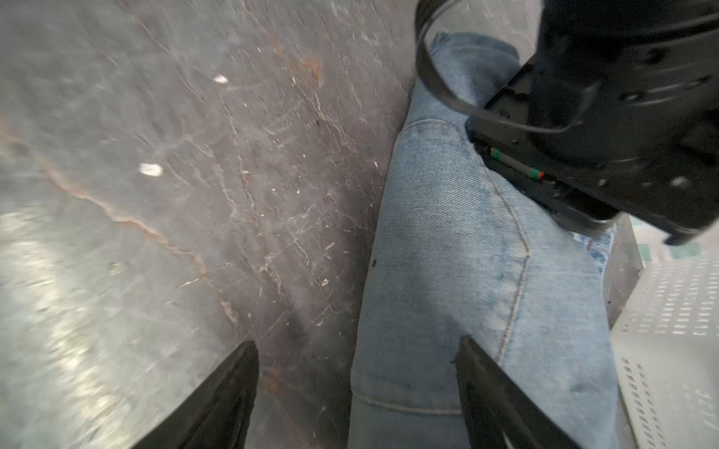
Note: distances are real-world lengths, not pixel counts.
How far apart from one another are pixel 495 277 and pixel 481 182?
0.047 m

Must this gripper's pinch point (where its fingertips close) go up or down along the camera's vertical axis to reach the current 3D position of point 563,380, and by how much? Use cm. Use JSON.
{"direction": "down", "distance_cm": 2.3}

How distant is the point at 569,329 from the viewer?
0.131m

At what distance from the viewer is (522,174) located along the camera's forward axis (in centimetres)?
13.3

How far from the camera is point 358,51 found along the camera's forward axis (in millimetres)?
172

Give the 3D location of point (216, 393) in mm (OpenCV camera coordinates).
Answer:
(-39, 45, 70)

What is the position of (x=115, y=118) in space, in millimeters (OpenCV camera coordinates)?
(-116, -46, 122)

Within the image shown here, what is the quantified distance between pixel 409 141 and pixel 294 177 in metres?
0.072

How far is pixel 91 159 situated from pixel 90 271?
0.048 meters

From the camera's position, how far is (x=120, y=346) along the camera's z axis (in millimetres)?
112

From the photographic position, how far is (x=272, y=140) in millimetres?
153

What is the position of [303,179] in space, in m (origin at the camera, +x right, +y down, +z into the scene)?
(-0.032, -0.024, 0.157)

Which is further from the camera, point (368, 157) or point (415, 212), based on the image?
point (368, 157)

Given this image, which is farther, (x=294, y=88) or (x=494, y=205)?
(x=294, y=88)

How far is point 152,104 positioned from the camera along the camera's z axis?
0.129 meters

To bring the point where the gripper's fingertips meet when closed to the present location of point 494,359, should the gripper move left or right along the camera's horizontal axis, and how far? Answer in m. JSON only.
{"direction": "right", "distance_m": 0.064}

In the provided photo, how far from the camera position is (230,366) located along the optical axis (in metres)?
0.079

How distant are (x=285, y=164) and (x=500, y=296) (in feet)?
0.439

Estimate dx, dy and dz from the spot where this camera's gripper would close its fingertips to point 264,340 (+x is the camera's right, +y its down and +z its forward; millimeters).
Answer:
(-50, 11, 44)

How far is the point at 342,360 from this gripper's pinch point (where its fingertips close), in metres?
0.071

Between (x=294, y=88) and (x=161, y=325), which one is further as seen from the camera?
(x=294, y=88)

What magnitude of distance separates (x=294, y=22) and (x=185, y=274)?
0.164 m

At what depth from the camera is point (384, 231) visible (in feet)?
0.459

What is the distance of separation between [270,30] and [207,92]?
61mm

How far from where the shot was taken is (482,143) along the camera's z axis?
0.460ft
